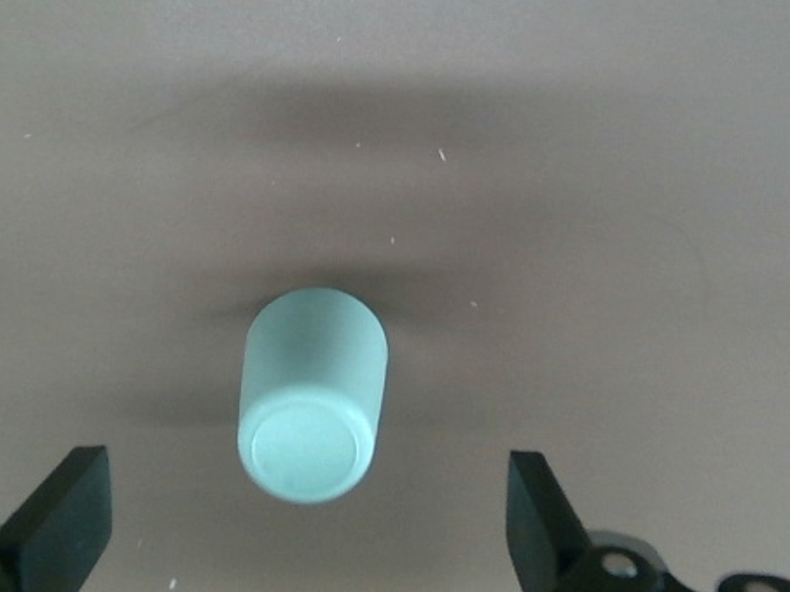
How about the mint green cup @ (313,397), does it exceed 9 centimeters across?
No.
Let me know the length of the mint green cup @ (313,397). [cm] Tell me briefly.
close to 10 centimeters
